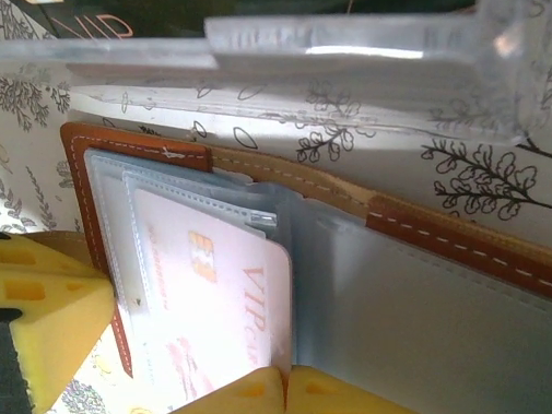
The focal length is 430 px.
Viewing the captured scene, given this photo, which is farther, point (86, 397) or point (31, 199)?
point (86, 397)

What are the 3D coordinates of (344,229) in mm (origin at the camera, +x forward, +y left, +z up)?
(87, -14, -5)

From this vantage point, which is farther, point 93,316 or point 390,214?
point 93,316

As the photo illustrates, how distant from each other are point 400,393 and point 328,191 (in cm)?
5.0

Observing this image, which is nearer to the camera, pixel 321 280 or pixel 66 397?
pixel 321 280

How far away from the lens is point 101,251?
0.456ft

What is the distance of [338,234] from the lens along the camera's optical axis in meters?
0.088

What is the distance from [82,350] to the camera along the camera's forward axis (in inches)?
5.11

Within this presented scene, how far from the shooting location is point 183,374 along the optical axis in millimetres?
134

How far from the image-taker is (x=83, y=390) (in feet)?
0.727

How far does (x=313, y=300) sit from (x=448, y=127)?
0.163ft

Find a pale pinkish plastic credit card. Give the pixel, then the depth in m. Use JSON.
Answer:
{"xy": [215, 292], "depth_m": 0.104}

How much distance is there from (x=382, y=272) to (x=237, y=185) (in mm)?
36

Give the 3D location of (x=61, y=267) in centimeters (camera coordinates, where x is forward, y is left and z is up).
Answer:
(13.6, 6.9, -1.9)

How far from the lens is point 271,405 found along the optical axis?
0.235 feet

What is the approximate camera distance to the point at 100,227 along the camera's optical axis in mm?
134

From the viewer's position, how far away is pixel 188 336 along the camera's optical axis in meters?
0.122

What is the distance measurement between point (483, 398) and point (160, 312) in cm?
8.9
